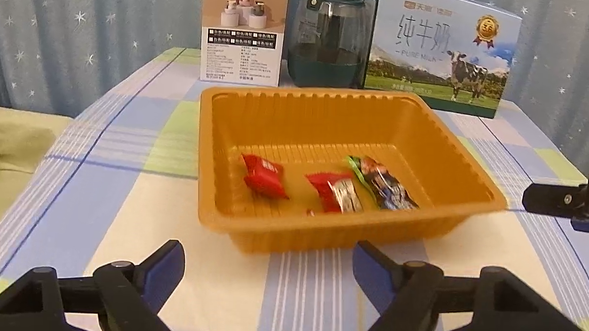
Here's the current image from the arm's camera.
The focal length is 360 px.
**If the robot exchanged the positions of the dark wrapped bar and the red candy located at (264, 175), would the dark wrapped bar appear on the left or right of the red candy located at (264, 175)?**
left

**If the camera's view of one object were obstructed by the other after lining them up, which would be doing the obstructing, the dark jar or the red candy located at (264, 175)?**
the red candy

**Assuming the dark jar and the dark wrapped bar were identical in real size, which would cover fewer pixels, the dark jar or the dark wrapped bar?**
the dark jar

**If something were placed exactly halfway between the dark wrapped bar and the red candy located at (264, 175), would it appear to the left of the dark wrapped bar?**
yes

